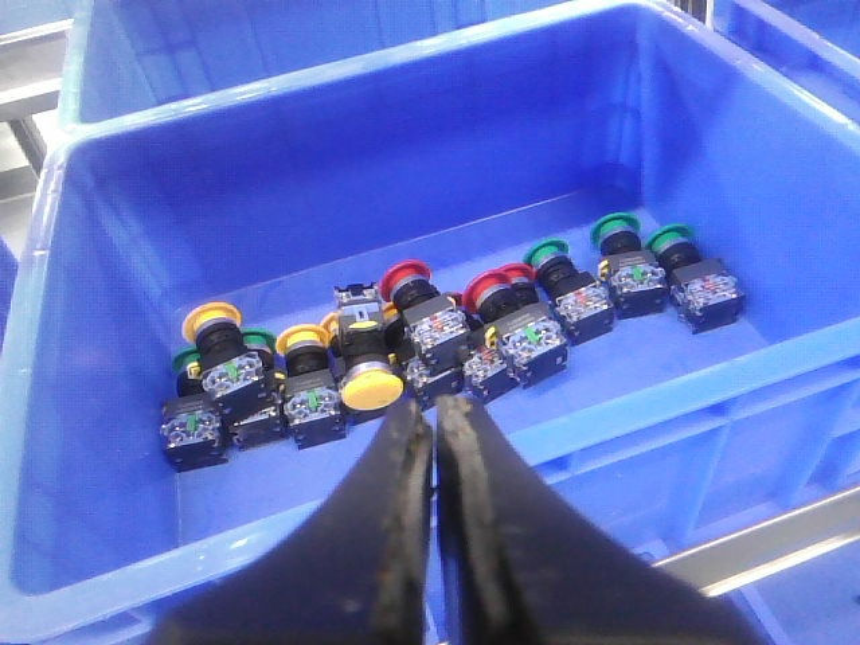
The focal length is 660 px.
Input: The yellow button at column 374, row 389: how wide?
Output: 3.8 cm
